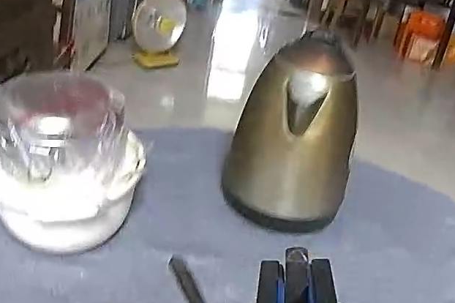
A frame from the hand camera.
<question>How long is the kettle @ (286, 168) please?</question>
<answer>Approximately 23.8 cm.</answer>
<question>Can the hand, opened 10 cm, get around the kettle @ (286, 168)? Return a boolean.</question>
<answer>false</answer>
